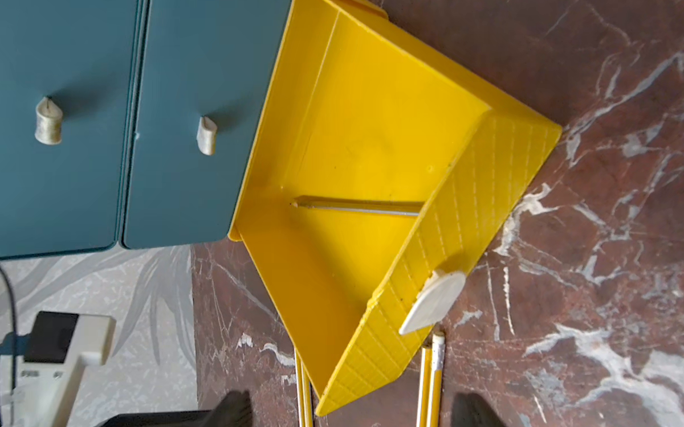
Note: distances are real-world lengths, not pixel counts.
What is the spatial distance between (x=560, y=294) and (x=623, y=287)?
2.6cm

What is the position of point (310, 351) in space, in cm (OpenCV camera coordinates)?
(-2.0, 8.2, 25.5)

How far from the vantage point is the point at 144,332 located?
0.676 m

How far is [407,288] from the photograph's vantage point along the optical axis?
0.187 meters

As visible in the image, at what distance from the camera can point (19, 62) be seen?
6.87 inches

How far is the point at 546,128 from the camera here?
0.527ft

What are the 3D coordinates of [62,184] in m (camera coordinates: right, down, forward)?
(-0.154, -0.016, 0.216)

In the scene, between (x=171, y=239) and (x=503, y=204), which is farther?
(x=171, y=239)

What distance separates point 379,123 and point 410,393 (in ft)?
0.561

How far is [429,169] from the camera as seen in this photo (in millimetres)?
235

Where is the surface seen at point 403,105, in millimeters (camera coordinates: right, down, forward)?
(41, -66, 247)

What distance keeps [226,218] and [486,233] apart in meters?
0.181

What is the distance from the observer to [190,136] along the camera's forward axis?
23.2 cm

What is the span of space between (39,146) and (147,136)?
1.96 inches

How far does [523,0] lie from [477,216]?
0.105 meters

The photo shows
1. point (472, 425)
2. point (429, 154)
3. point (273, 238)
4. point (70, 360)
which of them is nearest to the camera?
point (472, 425)

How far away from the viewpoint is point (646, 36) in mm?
147

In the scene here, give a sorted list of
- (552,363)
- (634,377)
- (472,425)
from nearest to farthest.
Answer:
(472,425)
(634,377)
(552,363)

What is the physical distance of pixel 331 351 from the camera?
0.854 ft

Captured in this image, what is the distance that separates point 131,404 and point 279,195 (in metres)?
0.509

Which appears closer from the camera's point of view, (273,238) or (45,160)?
(45,160)

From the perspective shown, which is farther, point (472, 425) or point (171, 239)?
point (171, 239)

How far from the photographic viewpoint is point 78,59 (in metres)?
0.184
